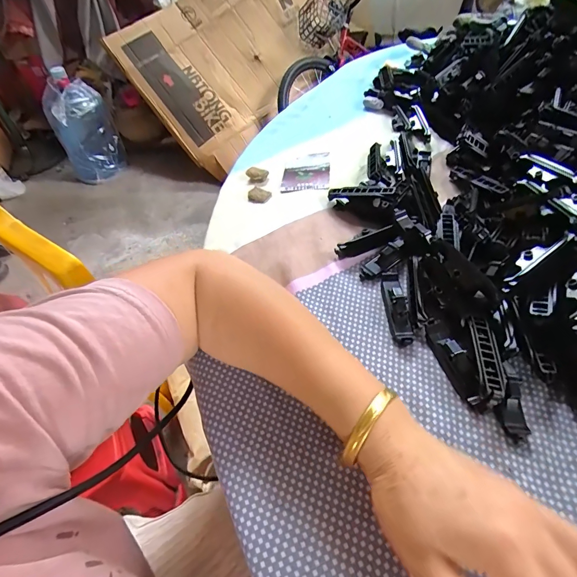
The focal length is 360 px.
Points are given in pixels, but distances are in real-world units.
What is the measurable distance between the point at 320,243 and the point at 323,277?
0.150 feet

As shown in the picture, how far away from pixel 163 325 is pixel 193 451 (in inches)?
29.63

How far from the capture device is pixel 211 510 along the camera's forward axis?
0.337m

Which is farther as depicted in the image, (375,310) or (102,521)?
(375,310)

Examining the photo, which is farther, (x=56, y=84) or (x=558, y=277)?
(x=56, y=84)

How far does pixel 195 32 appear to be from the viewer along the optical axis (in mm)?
2005

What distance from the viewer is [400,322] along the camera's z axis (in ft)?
1.039

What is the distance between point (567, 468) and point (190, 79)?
2.192 metres

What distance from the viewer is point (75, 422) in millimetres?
206

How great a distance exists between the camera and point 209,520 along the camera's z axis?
0.327 m

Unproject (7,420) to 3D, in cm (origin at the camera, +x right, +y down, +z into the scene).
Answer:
(-13.0, 6.1, 16.8)

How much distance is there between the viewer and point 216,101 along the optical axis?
1.851m

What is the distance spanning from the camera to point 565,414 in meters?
0.269

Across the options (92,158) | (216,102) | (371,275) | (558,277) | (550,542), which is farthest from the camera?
(92,158)

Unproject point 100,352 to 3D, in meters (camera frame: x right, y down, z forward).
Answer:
(-0.112, 0.038, 0.216)

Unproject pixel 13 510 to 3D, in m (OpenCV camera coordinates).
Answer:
(-0.132, 0.106, 0.174)

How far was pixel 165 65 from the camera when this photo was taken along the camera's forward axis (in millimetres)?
1957

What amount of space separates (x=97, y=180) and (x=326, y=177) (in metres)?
2.103

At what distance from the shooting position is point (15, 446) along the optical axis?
17.0cm

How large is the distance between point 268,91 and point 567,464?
89.30 inches

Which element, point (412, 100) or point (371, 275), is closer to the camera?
point (371, 275)

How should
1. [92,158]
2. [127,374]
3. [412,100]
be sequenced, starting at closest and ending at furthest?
[127,374] → [412,100] → [92,158]

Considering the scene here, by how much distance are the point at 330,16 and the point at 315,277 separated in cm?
201.9
